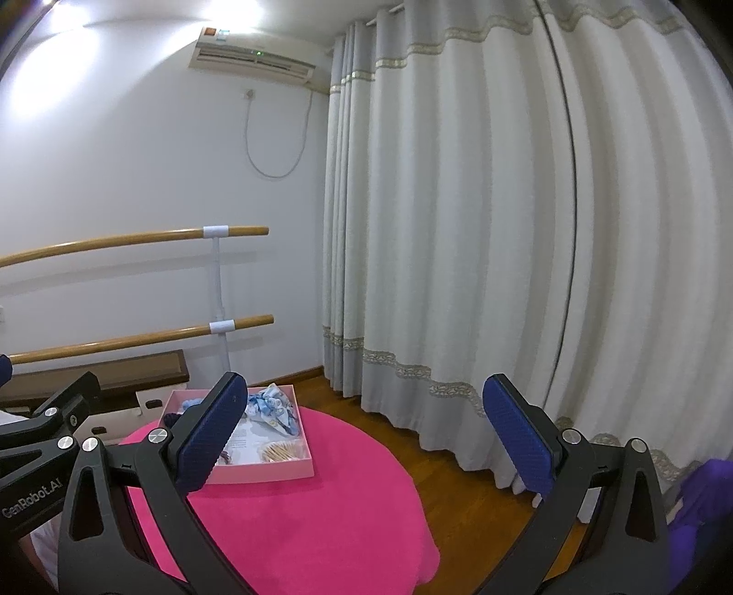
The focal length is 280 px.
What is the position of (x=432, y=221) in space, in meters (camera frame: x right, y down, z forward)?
(0.321, -0.353, 1.210)

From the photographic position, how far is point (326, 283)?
1846mm

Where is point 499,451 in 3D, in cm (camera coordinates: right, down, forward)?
(62.3, 67.6, 103.8)

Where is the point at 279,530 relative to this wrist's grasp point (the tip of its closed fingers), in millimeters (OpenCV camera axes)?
(-113, 282, 157)

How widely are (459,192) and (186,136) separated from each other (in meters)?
1.517

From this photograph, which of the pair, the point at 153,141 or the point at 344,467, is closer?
the point at 344,467

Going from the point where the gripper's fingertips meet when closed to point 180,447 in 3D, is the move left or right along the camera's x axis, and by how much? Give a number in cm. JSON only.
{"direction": "left", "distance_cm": 5.0}

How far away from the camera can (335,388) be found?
6.303ft

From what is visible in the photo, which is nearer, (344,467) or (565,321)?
(344,467)

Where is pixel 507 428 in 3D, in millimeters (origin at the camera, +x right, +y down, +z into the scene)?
(53, 46, 84)

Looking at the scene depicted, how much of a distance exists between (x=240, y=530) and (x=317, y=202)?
6.200 ft

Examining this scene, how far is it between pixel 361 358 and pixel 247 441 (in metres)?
1.303

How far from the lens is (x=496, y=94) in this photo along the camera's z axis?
79.5cm

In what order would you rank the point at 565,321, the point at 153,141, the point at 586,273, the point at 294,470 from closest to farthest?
the point at 294,470, the point at 586,273, the point at 565,321, the point at 153,141

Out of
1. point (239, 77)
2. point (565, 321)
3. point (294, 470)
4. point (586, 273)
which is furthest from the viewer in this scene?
point (239, 77)

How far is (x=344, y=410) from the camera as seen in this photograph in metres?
1.768

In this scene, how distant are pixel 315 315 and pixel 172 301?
102.6 centimetres

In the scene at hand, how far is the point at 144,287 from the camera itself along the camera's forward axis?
4.272 ft

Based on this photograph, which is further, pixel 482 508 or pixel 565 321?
pixel 482 508

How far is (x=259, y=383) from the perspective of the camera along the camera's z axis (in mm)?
1911

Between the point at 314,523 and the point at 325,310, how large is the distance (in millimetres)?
1661

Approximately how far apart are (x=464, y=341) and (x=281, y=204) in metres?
1.372

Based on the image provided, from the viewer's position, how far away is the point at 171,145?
1188 millimetres

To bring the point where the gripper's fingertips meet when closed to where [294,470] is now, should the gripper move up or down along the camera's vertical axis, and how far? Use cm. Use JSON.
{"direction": "down", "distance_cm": 23.6}

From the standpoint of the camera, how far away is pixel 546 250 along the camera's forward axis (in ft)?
2.751

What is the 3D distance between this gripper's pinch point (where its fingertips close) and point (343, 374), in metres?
1.715

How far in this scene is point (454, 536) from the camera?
0.811 meters
